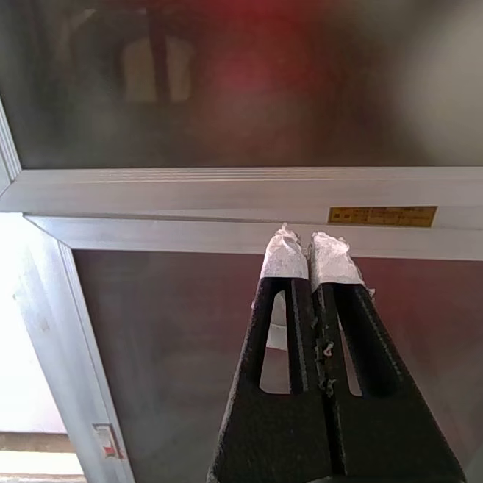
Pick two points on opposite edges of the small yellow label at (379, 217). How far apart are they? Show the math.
Actual size ≈ 8.7 cm
Endpoints: (328, 217), (434, 217)
Size in the image = 434 - 328 = 106 px
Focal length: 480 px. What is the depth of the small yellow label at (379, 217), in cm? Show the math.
Depth = focal length * actual size / size in the image = 480 * 8.7 / 106 = 39.4 cm
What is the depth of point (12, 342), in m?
0.807
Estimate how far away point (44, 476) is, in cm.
103.9
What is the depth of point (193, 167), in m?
0.374
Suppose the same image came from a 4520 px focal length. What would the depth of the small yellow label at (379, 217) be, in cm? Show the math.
Depth = focal length * actual size / size in the image = 4520 * 8.7 / 106 = 371.0 cm
